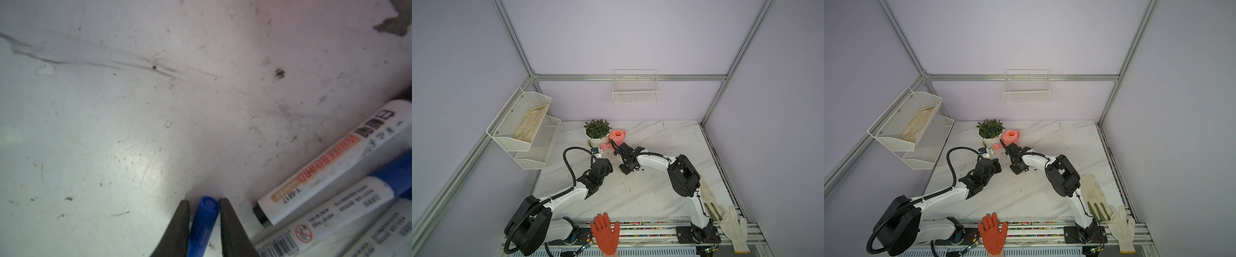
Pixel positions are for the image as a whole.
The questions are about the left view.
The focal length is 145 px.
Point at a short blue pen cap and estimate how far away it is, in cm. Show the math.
Pixel: (204, 219)
Edges: (192, 224), (212, 231)
Apparent size = sqrt((212 - 192)^2 + (231 - 224)^2) = 21 px
Actual size: about 1.3 cm
Depth = focal length * actual size / apparent size = 145 * 1.3 / 21 = 9.0 cm
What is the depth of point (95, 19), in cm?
8.0
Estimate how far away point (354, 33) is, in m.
0.083
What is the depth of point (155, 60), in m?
0.084
